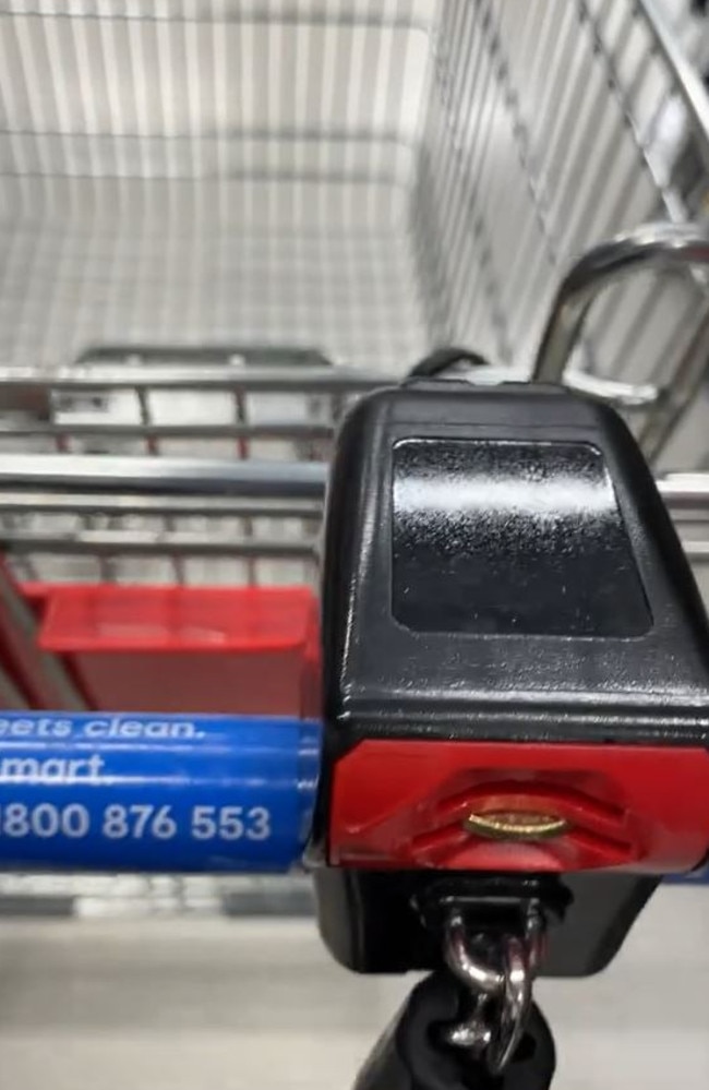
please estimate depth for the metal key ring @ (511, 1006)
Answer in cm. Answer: 35.9 cm
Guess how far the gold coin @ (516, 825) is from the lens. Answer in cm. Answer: 35.5 cm
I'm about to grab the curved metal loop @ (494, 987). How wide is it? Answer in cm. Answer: 1.7 cm
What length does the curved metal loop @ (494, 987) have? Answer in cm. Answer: 3.5 cm
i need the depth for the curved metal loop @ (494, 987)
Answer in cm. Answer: 36.4 cm
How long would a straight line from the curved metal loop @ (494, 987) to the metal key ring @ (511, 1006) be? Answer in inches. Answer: 0.2 in
